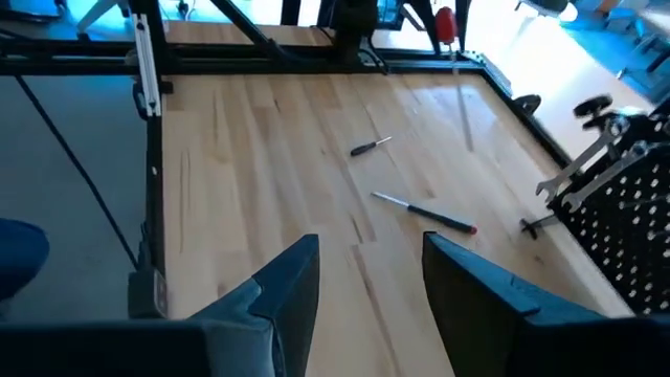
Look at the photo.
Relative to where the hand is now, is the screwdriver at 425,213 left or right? That's right.
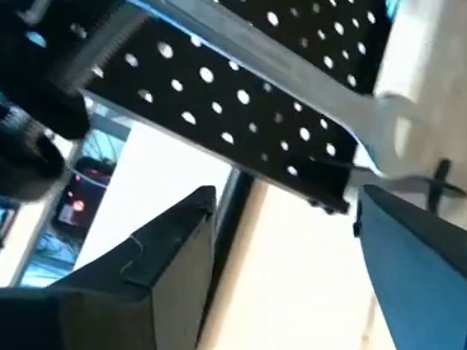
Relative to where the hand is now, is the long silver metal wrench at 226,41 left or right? That's left.
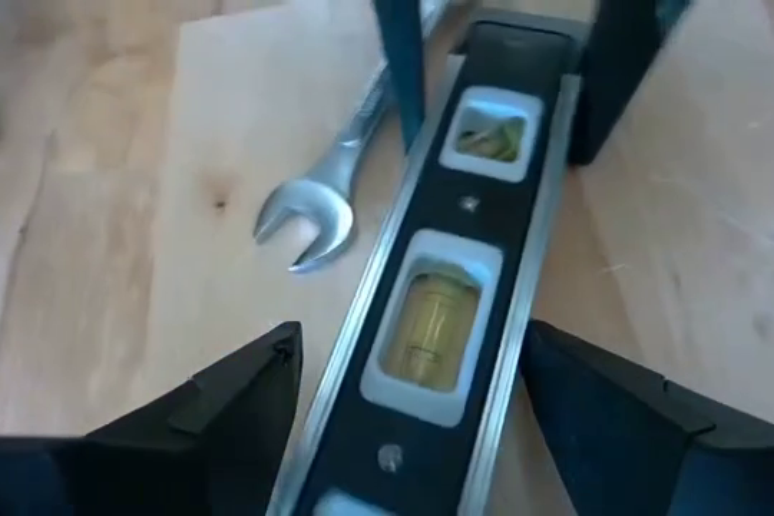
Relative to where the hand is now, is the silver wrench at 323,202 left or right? That's left.
